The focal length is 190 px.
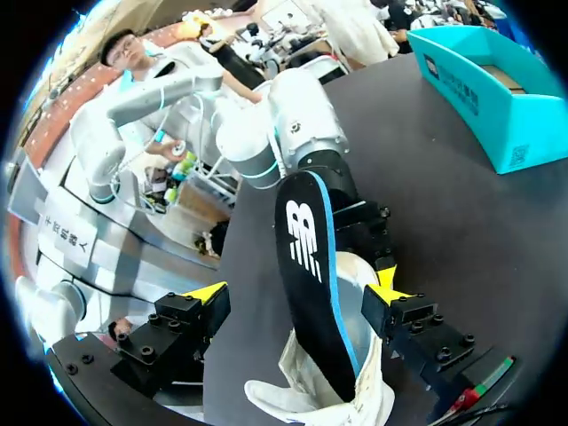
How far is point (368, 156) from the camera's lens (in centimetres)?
32.4

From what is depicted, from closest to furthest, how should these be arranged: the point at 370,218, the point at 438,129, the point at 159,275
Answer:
the point at 370,218
the point at 438,129
the point at 159,275

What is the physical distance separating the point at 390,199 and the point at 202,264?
31.58 inches

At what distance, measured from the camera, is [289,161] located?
25.2 centimetres

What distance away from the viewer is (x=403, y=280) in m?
0.203

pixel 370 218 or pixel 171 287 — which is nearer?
pixel 370 218

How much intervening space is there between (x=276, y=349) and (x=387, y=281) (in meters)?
0.223

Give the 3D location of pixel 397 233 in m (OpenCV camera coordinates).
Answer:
(0.141, 0.022, 0.235)

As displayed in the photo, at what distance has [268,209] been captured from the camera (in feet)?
1.455

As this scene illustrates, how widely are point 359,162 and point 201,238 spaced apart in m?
2.450

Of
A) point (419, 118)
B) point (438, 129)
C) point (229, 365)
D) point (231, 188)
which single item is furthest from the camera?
point (231, 188)

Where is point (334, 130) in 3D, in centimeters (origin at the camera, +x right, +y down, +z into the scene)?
(4.9, -11.5, 22.2)

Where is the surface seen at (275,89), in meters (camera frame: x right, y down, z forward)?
(-0.035, -0.217, 0.259)

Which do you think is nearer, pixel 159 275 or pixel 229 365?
pixel 229 365

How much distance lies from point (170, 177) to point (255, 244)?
1.987 meters

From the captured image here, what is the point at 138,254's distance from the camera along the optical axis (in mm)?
474

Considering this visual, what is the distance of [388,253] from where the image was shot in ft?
0.598

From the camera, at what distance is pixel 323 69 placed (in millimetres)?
941

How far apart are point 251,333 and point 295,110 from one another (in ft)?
1.297

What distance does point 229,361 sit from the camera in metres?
0.306

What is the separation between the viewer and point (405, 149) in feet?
0.910

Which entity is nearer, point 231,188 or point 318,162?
point 318,162

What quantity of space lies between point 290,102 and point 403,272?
284mm
